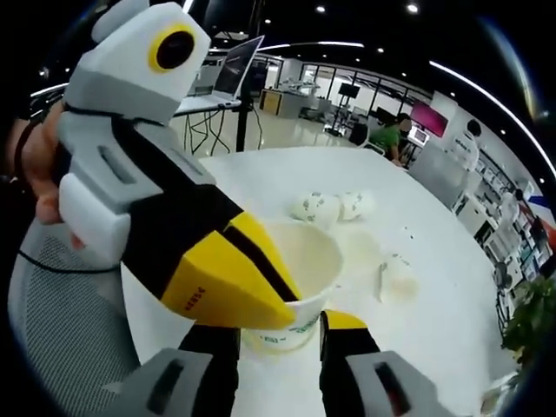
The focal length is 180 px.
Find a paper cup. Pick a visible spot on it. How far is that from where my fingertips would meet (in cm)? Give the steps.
Where the fingertips would meet: at (294, 295), depth ≈ 12.8 cm
Paper cup: at (317, 208), depth ≈ 30.9 cm
Ahead = object depth - fingertip depth = 30.9 - 12.8 = 18.1 cm
Right of the fingertips ≈ 5.4 cm
Down from the fingertips ≈ -7.6 cm
Straight-line distance = sqrt(ahead^2 + right^2 + down^2) = sqrt(18.1^2 + 5.4^2 + (-7.6)^2) = 20.4 cm
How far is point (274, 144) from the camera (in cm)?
250.8
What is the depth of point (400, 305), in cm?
24.6
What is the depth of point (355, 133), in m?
3.057
